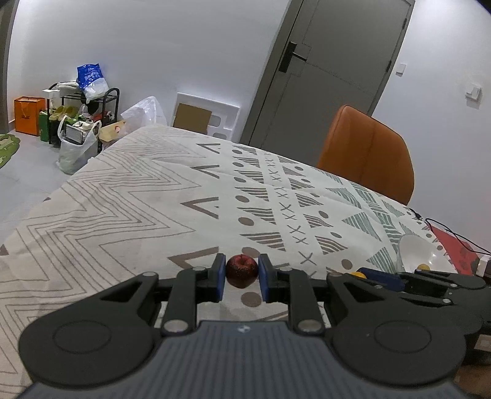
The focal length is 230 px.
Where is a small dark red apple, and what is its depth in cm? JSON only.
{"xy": [241, 270], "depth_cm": 12.9}
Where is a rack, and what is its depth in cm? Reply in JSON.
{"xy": [104, 106], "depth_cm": 126.4}
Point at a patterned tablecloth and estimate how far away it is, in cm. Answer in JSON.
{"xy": [138, 199], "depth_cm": 23.0}
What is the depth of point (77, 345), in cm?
4.1
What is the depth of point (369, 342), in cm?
4.7
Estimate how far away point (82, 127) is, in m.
1.140
